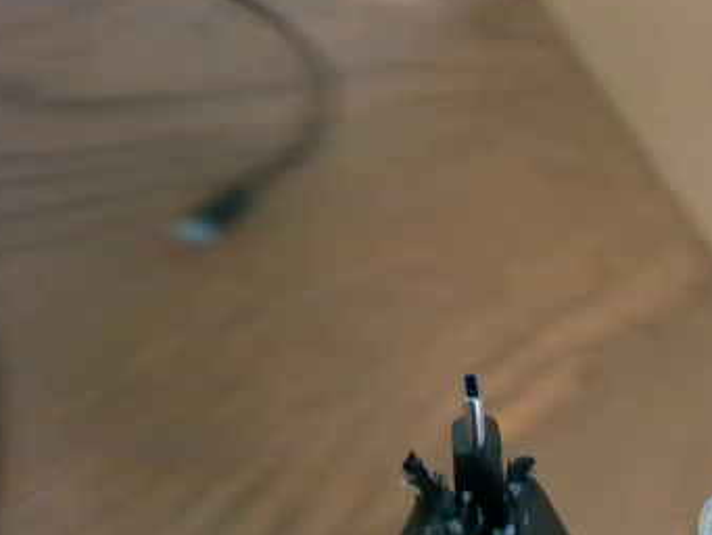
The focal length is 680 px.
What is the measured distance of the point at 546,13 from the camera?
529mm

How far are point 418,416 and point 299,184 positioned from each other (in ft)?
0.489

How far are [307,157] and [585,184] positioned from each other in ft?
0.663

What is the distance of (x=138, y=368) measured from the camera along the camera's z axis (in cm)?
33.0

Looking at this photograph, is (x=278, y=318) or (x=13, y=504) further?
(x=278, y=318)

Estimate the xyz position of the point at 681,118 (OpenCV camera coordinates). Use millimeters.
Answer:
(223, -103, 440)

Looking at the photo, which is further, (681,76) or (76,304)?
(681,76)

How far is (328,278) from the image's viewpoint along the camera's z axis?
38.1cm

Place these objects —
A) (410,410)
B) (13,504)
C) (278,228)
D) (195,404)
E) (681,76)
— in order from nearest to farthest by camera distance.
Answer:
1. (13,504)
2. (195,404)
3. (410,410)
4. (278,228)
5. (681,76)

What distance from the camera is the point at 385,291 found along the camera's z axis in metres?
0.387

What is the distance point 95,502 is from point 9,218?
0.140 metres

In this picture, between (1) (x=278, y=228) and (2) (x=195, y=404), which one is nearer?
(2) (x=195, y=404)

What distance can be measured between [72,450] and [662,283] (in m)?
0.374

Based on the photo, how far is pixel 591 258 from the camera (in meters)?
0.444

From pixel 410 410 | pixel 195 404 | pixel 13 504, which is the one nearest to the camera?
pixel 13 504

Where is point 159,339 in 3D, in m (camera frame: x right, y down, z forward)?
(-0.091, 0.035, 0.339)

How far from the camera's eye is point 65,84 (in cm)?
38.7

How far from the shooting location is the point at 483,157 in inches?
17.98

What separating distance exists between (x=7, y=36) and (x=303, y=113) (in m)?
0.156

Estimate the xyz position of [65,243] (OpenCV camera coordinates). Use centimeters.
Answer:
(-13.5, -1.1, 34.8)

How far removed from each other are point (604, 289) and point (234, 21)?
292mm

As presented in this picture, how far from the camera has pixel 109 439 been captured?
31.3cm

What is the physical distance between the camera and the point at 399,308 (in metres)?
0.385
